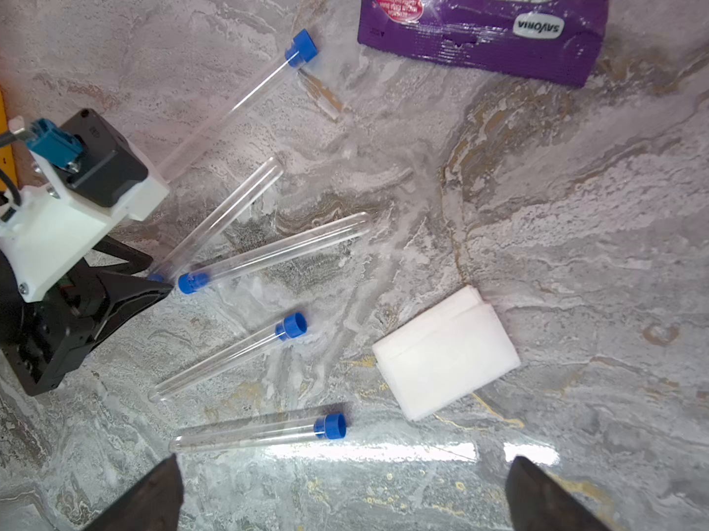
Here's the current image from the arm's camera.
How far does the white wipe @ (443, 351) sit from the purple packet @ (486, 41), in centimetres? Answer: 16.7cm.
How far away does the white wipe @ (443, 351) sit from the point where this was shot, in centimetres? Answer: 20.4cm.
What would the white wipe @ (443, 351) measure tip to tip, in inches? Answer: 3.1in.
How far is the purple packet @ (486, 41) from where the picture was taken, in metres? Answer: 0.185m.
